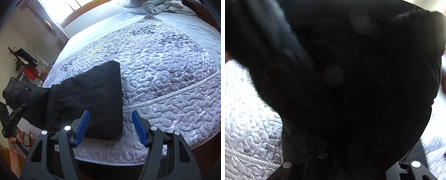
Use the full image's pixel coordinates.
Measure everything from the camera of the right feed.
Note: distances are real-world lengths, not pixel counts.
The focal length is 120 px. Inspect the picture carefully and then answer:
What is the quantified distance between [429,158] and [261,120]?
581mm

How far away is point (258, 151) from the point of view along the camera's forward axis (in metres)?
0.19

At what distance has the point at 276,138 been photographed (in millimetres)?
235

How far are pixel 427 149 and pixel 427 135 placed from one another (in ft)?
0.26

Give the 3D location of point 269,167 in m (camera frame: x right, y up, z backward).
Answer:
(-0.146, -0.153, -0.176)

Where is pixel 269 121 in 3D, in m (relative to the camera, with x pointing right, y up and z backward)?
(-0.175, -0.076, -0.266)

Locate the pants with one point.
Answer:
(342,68)

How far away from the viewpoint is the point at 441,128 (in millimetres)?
423

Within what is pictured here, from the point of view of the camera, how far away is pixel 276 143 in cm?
22.4

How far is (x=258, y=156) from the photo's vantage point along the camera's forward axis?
0.600 feet

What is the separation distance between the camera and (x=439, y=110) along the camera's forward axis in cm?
59.0

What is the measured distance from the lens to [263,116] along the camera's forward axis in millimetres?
272

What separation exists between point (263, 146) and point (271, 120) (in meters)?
0.08

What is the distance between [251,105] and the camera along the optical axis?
11.23 inches
